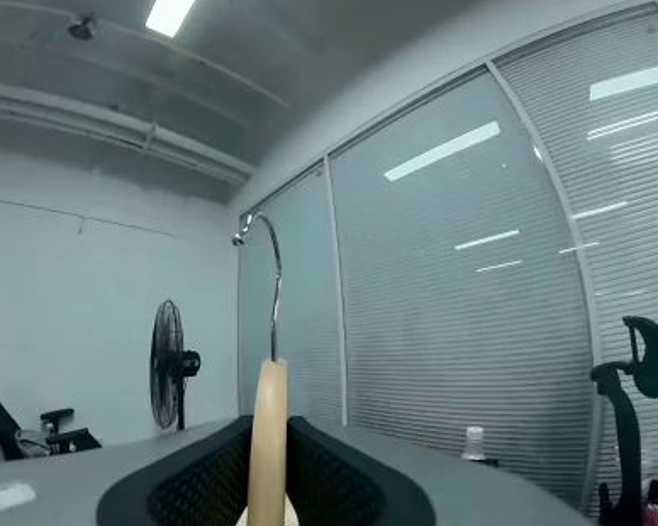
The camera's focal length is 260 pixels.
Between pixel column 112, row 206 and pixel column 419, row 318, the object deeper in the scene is pixel column 112, row 206.
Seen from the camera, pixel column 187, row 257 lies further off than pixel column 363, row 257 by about 0.64 m.
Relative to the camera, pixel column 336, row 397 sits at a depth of 1.24 m.
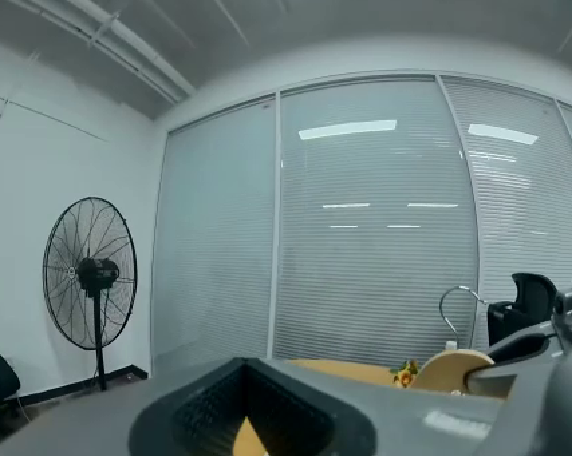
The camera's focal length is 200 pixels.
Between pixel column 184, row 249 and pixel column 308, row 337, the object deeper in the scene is pixel column 184, row 249.
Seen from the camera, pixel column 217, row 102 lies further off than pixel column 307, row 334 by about 0.46 m.
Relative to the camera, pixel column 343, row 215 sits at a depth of 1.06 m.
